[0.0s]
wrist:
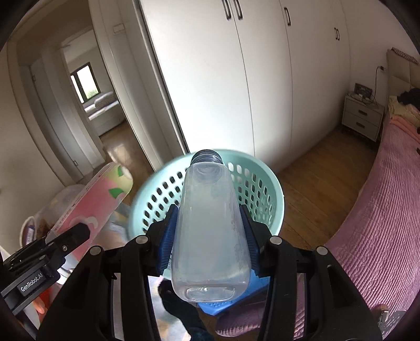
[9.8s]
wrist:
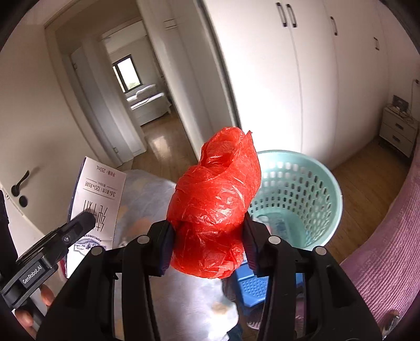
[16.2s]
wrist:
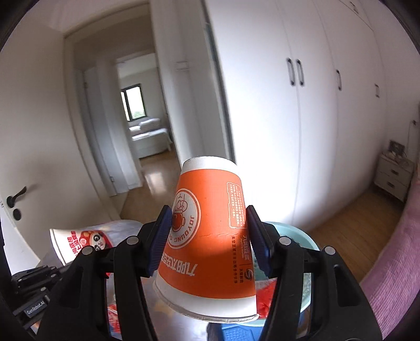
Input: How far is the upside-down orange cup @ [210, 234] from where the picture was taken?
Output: 0.095 metres
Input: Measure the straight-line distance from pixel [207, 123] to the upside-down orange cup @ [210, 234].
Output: 0.754 metres
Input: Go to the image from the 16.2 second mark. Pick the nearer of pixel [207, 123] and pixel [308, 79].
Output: pixel [308, 79]
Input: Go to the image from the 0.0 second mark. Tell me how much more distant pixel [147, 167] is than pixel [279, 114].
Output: 0.873 metres
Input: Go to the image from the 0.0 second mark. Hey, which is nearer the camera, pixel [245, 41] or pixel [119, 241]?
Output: pixel [119, 241]
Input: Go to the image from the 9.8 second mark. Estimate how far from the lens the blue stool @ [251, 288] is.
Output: 0.347 metres
